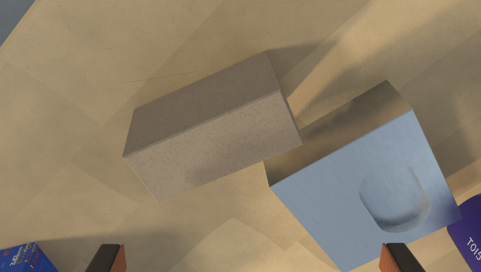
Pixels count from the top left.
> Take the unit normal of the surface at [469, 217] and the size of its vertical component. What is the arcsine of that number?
3 degrees
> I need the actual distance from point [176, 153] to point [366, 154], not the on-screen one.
0.101 meters
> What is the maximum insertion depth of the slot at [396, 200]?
0.006 meters
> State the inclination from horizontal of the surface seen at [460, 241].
87 degrees
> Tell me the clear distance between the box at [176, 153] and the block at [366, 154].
0.023 meters
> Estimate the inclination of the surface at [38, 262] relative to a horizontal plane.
90 degrees
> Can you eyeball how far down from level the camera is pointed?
56 degrees
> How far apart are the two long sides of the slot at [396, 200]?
0.034 meters
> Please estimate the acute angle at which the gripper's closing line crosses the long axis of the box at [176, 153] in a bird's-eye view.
24 degrees
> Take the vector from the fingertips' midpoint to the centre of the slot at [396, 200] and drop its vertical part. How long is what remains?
0.097 meters
